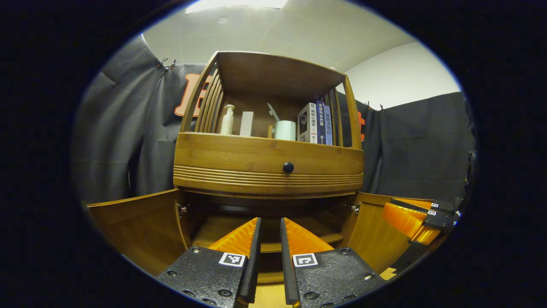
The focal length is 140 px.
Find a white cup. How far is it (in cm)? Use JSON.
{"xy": [283, 131], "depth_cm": 45.2}
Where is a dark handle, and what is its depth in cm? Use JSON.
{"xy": [287, 167], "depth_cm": 28.4}
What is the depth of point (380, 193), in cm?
80.8
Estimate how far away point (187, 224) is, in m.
0.27
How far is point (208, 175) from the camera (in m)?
0.26
